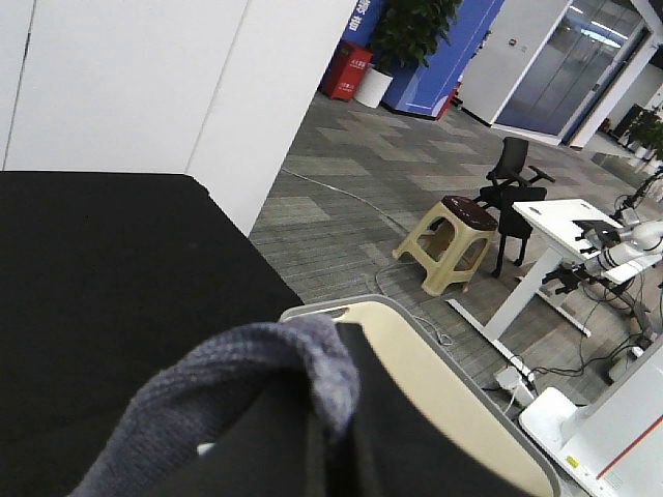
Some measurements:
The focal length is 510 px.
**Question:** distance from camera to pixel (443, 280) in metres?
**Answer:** 2.74 m

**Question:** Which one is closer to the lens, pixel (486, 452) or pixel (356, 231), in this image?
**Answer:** pixel (486, 452)

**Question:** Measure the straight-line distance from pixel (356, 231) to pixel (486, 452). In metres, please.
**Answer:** 2.33 m

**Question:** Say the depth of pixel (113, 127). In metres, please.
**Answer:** 1.10 m

